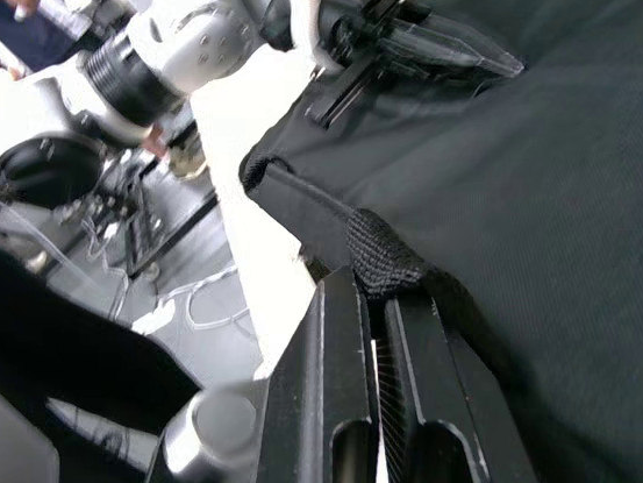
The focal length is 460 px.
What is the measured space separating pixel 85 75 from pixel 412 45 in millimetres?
211

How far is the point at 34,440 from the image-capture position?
0.854ft

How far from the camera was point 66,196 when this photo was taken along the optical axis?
1.009ft

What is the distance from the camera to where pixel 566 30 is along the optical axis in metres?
0.178

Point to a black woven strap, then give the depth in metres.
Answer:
(383, 250), 0.087 metres

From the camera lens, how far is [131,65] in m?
0.282

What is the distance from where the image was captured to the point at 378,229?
0.099m

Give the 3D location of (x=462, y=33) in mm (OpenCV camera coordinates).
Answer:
(62, -91, 197)

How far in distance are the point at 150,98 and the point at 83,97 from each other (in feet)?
0.139

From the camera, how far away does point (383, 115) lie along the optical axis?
22.4cm

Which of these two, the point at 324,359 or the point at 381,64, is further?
the point at 381,64

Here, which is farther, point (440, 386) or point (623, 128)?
point (623, 128)

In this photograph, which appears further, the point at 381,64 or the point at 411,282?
the point at 381,64

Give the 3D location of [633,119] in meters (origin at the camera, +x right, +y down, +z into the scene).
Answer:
(0.089, -0.035, 0.129)

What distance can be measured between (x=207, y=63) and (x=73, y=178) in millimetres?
117

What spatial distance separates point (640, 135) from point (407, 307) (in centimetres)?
9.8

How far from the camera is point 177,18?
0.270 meters

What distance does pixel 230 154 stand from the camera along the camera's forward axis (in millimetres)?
464
